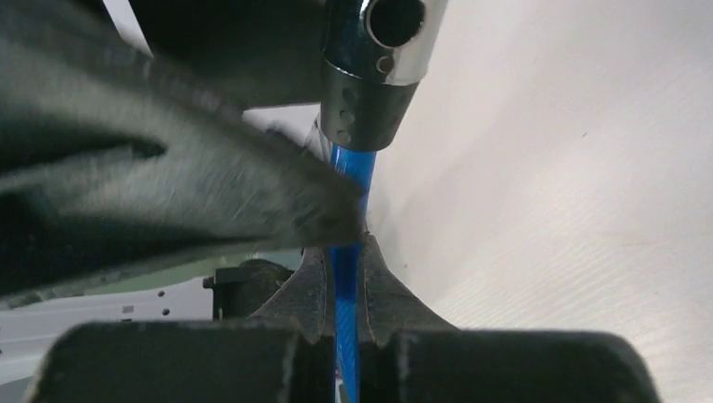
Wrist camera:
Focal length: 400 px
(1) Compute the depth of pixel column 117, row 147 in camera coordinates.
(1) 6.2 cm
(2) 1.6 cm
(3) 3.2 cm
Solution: 1
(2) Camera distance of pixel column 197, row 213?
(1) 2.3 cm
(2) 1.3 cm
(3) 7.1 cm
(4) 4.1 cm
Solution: 3
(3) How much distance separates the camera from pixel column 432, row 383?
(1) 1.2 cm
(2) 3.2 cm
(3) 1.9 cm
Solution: 2
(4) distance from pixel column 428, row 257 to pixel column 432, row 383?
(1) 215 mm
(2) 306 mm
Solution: 2
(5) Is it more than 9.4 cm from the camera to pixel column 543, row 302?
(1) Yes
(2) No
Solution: 1
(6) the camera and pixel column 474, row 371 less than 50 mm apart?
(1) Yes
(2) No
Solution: 1
